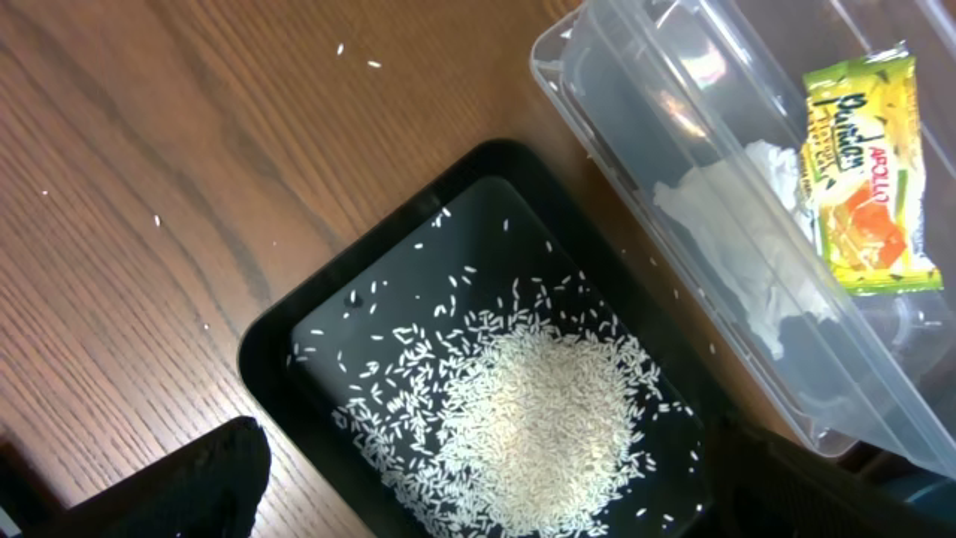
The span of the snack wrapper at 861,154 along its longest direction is 5.2 in.
